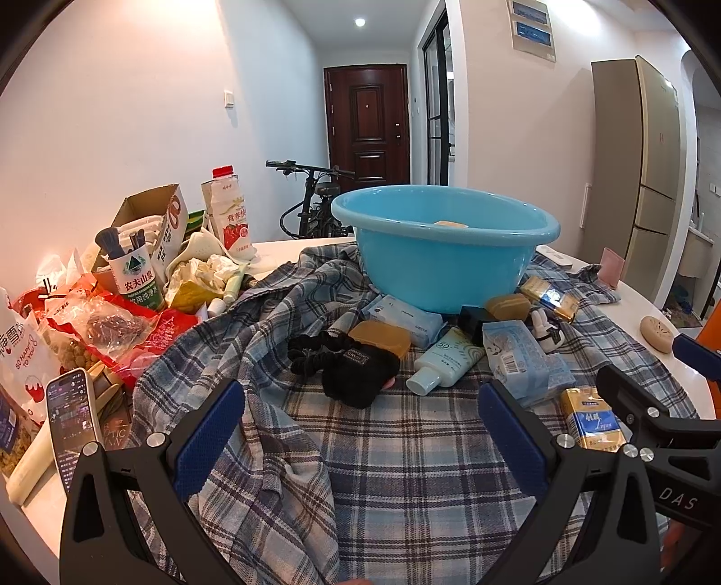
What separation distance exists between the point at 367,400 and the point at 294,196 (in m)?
2.296

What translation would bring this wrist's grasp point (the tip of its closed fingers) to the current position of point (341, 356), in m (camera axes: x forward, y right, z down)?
(0.093, -0.014, 0.011)

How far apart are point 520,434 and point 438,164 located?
2.878 metres

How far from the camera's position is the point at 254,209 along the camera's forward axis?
1510 mm

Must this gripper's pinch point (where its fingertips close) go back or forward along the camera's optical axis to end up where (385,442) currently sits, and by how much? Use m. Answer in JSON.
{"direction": "forward", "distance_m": 0.063}

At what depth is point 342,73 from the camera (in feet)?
9.679

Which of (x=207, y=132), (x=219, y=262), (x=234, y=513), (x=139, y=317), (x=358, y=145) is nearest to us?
(x=234, y=513)

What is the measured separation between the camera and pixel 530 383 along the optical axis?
0.600 ft

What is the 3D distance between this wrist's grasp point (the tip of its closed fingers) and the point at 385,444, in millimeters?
100

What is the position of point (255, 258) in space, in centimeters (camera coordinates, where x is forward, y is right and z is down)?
(51.5, -20.4, -8.4)

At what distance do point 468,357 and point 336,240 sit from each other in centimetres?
40.9

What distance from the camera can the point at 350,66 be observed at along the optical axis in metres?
2.890

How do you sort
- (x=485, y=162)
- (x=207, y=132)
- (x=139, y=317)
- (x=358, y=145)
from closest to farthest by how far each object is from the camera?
(x=139, y=317)
(x=207, y=132)
(x=485, y=162)
(x=358, y=145)

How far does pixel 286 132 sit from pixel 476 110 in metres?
1.461

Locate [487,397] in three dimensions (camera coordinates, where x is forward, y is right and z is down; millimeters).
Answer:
(95, 50, 38)

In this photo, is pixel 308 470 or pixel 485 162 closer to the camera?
pixel 308 470

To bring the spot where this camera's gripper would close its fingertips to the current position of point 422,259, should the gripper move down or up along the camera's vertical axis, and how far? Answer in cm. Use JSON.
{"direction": "up", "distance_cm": 7.5}

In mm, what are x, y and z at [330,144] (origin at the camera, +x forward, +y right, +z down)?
(3560, -421, -2283)

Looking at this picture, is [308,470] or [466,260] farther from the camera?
[466,260]

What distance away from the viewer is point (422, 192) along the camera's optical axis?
45.8cm

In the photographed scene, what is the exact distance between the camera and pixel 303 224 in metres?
1.432

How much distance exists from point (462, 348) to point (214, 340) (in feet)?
0.837

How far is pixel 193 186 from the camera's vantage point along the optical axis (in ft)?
2.994

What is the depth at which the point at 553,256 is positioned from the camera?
17.52 inches

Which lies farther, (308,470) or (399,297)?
(399,297)

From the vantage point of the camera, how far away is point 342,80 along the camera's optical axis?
118.78 inches

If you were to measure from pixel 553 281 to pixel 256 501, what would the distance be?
0.469 m
